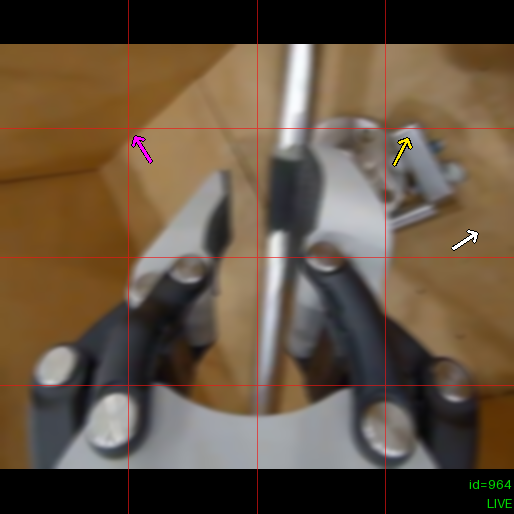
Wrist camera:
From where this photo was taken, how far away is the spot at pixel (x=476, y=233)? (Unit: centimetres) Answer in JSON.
{"answer_cm": 16.6}
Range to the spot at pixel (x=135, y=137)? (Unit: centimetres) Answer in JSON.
{"answer_cm": 25.0}
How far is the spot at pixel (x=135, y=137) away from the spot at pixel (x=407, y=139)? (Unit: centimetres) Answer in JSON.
{"answer_cm": 18.5}
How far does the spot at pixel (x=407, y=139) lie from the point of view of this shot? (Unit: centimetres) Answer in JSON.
{"answer_cm": 14.8}
